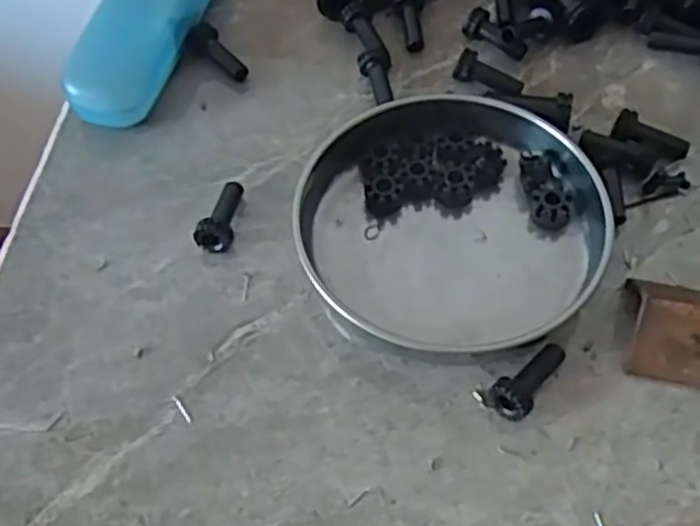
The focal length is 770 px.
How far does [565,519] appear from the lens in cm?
30.4

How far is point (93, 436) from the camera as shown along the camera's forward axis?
325mm

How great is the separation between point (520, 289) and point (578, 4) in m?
0.19

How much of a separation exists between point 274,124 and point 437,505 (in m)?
0.22

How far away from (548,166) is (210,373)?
191mm

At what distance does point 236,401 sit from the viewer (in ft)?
1.09

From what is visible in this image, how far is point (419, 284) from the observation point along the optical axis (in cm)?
36.0

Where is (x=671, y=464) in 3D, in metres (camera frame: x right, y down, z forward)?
(0.131, 0.082, 0.316)

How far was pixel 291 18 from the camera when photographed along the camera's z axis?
0.47 metres

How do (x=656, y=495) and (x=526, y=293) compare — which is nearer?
(x=656, y=495)

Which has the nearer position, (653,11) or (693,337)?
(693,337)

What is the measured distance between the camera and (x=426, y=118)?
1.315ft

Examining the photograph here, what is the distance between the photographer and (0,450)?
0.32 meters

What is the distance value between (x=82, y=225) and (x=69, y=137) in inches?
2.51

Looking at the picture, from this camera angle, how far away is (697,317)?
12.75 inches

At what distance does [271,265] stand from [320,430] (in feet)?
0.28

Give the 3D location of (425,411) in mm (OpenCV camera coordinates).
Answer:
(32, 63, 328)

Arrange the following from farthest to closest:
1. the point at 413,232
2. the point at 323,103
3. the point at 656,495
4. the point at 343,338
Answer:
the point at 323,103, the point at 413,232, the point at 343,338, the point at 656,495

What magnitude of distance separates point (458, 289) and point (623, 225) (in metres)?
0.09

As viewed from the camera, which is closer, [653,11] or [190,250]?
[190,250]

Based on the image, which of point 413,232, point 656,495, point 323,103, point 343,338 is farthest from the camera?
point 323,103

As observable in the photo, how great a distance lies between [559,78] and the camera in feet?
1.43

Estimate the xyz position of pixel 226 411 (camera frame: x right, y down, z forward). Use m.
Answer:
(-0.053, 0.063, 0.330)
